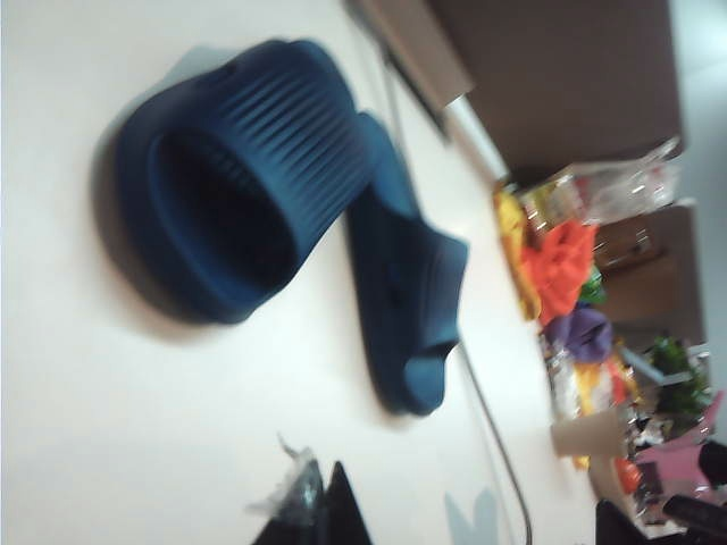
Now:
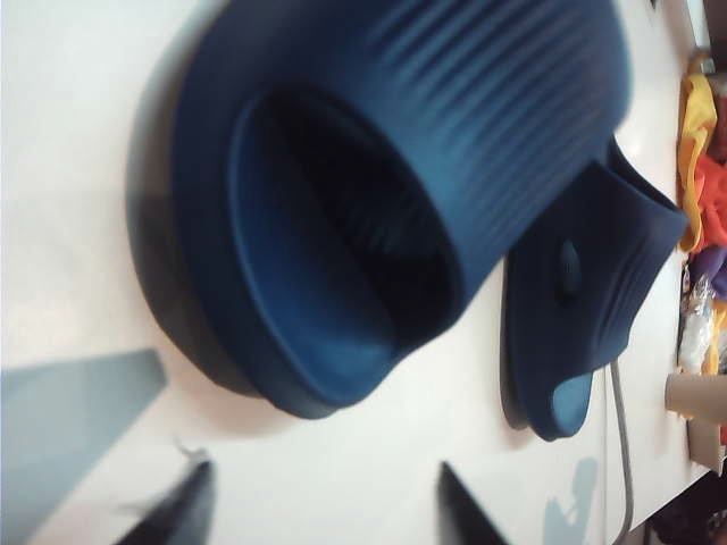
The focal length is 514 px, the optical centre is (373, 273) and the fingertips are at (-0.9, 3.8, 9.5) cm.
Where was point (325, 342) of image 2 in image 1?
[214, 271]
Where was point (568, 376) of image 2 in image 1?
[413, 354]
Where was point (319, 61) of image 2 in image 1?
[194, 118]
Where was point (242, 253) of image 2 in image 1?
[158, 203]
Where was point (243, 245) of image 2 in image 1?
[158, 200]
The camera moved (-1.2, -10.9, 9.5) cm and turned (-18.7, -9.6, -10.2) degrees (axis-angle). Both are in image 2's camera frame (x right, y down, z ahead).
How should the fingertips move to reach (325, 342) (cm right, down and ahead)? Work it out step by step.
Match in image 1: (214, 271)
Lens distortion: small
Without the rotation = (214, 271) rotated by (18.7, 9.6, 10.2) degrees = (316, 79)
Disparity in y = 79 - 342 = -263 px
Pixels from centre = 79 - 273 = -194 px
Depth = (focal length · move down - pixels from centre · move ahead) / disparity = (514 · (-10.9) - (-194) · 9.5) / (-263) = (-5602.6 - (-1843)) / (-263) = -3759.6 / (-263) = 14.3 cm
Right of the camera = (x - centre x) · depth / focal length = (325 - 373) · 14.3 / 514 = -1.3 cm
Down from the camera = (y - centre y) · depth / focal length = (342 - 273) · 14.3 / 514 = 1.9 cm
Offset = (right, down, depth) - fingertips = (-1.3, 1.9, 14.3) - (-0.9, 3.8, 9.5) = (-0.4, -1.9, 4.8) cm
Would the fingertips close on that exact spot? no
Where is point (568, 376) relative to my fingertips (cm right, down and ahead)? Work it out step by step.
Match in image 1: (413, 354)
Lens distortion: small
Without the rotation = (413, 354) rotated by (18.7, 9.6, 10.2) degrees = (502, 199)
Disparity in y = 199 - 376 = -177 px
Pixels from centre = 199 - 273 = -74 px
Depth = (focal length · move down - pixels from centre · move ahead) / disparity = (514 · (-10.9) - (-74) · 9.5) / (-177) = (-5602.6 - (-703)) / (-177) = -4899.6 / (-177) = 27.7 cm
Right of the camera = (x - centre x) · depth / focal length = (568 - 373) · 27.7 / 514 = 10.5 cm
Down from the camera = (y - centre y) · depth / focal length = (376 - 273) · 27.7 / 514 = 5.6 cm
Offset = (right, down, depth) - fingertips = (10.5, 5.6, 27.7) - (-0.9, 3.8, 9.5) = (11.4, 1.8, 18.2) cm
Would the fingertips close on that exact spot? no
